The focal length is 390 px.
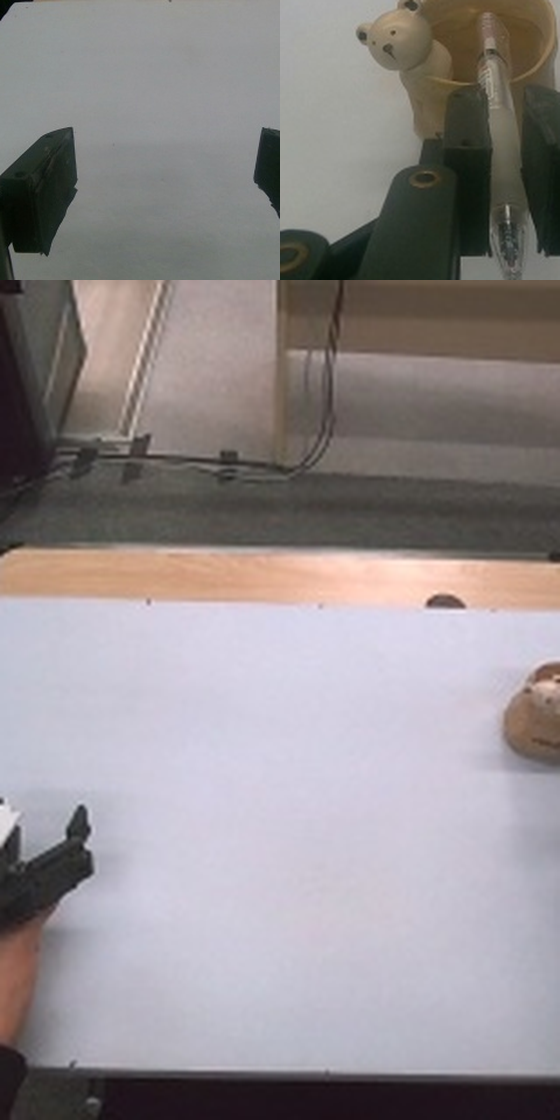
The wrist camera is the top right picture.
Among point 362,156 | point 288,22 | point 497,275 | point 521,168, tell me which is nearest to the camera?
point 521,168

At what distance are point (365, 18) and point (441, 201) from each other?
0.936 feet

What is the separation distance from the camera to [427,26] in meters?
0.17

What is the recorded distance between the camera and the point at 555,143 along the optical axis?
0.08 meters

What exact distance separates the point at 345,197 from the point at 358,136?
0.04 meters

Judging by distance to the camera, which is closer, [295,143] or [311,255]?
[311,255]

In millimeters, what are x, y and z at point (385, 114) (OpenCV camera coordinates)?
(-22, -17, 272)

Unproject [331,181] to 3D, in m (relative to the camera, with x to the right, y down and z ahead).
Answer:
(-0.054, 0.026, 0.255)

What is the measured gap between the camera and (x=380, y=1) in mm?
336

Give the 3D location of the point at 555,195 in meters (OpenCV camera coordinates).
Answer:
(0.028, 0.012, 0.078)

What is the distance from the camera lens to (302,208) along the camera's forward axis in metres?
0.25

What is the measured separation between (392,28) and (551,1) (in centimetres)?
17.8

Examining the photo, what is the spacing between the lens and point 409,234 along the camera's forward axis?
6.3 centimetres

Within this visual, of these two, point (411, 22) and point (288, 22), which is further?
point (288, 22)

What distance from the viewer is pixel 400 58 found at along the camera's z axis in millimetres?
164

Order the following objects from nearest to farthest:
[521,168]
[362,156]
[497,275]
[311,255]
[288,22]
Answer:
[311,255]
[521,168]
[497,275]
[362,156]
[288,22]

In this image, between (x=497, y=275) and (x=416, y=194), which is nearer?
(x=416, y=194)

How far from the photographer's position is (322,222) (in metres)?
0.24

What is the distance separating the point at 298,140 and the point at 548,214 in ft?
0.75

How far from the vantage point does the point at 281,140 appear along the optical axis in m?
0.28

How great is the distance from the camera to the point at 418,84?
178 millimetres

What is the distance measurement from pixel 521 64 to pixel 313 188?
0.15m
